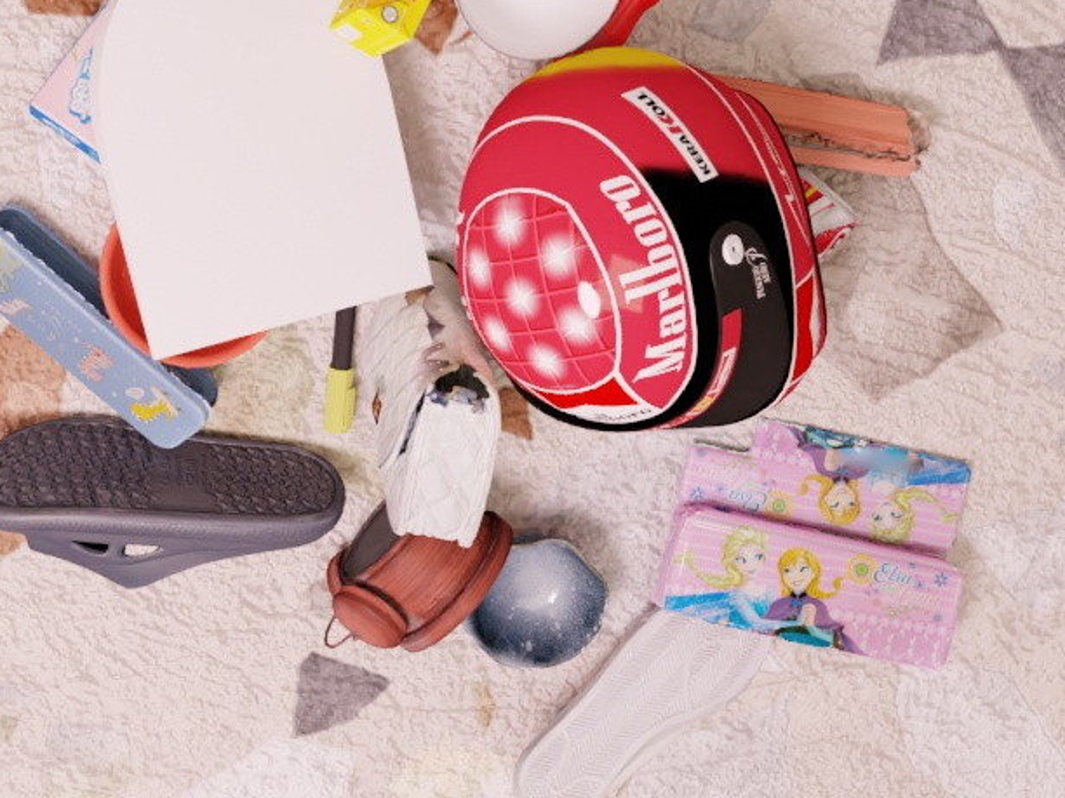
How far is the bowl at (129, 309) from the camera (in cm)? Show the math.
Edge pixels: (103, 241), (253, 347)
True size ≈ 12.7 cm
Size in the image = √((253 − 103)² + (347 − 241)²) = 184 px
Focal length ≈ 1600 px
Depth = focal length × true size ÷ size in the image = 1600 × 12.7 ÷ 184 = 110.4 cm
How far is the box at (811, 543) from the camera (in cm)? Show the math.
Edge pixels: (674, 515), (962, 580)
True size ≈ 22.2 cm
Size in the image = √((962 − 674)² + (580 − 515)²) = 295 px
Depth = focal length × true size ÷ size in the image = 1600 × 22.2 ÷ 295 = 120.4 cm
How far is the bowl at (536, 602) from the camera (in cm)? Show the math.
Edge pixels: (571, 544), (501, 663)
True size ≈ 10.4 cm
Size in the image = √((571 − 501)² + (663 − 544)²) = 138 px
Depth = focal length × true size ÷ size in the image = 1600 × 10.4 ÷ 138 = 120.6 cm
